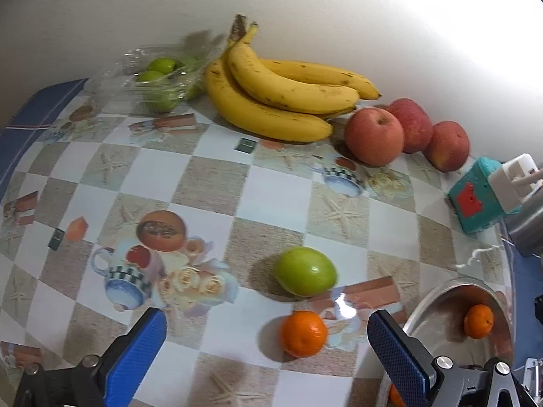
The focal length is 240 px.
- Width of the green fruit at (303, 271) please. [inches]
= 1.7
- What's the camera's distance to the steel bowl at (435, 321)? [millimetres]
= 198
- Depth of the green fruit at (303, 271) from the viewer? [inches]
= 7.0
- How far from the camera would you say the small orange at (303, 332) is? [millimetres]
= 162
